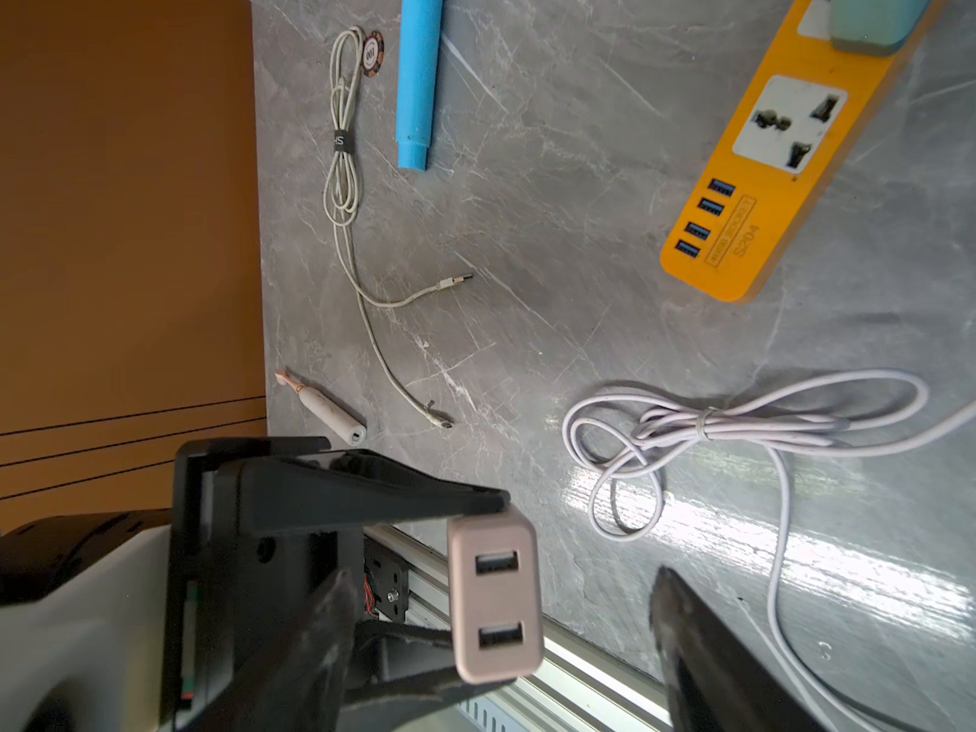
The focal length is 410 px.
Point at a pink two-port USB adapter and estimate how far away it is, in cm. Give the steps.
Location: (495, 595)
Opposite edges: (449, 598), (540, 591)
Size in the image = sqrt((540 - 449)^2 + (598 - 591)^2) = 91 px
Physical size ≈ 2.7 cm
Distance from the camera = focal length * physical size / size in the image = 410 * 2.7 / 91 = 12.2 cm
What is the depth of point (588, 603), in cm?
31.2
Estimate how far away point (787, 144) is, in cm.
19.1
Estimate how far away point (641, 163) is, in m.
0.26
